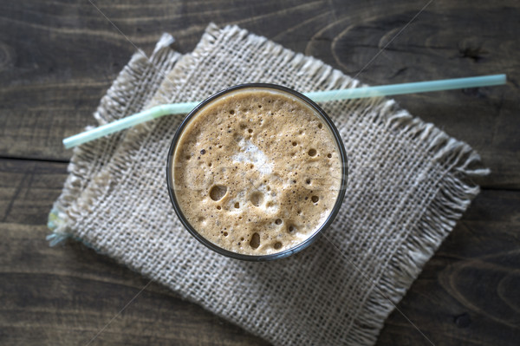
Question: Say which is more distant from the camera: the mint green straw or the glass rim.
Answer: the mint green straw

Question: how big is the mint green straw lengthwise
Report lengths in millimetres.
Answer: about 207 millimetres

Question: Am I right that the glass rim is wider than 60 millimetres? True or false?
Answer: true

